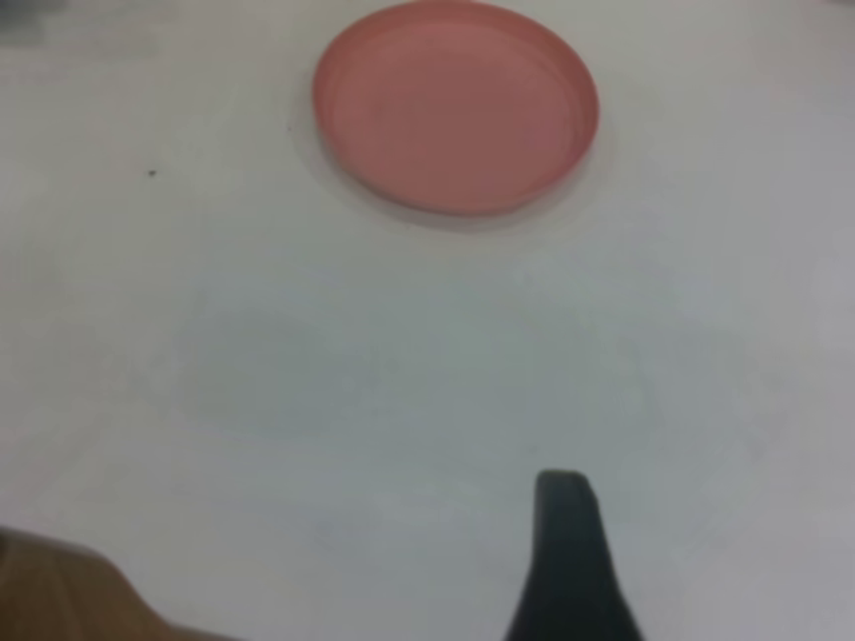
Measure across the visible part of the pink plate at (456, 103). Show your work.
Actual size ≈ 19.8 cm
Edge pixels: (314, 108), (597, 108)
Size in pixels = 597 - 314 = 283 px
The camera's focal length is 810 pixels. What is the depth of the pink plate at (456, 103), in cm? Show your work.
Depth = focal length × actual size / size in pixels = 810 × 19.8 / 283 = 56.7 cm
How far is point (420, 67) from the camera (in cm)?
59.9
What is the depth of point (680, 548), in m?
0.432
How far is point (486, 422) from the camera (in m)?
0.463
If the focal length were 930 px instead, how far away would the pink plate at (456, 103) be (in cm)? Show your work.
Depth = focal length × actual size / size in pixels = 930 × 19.8 / 283 = 65.1 cm
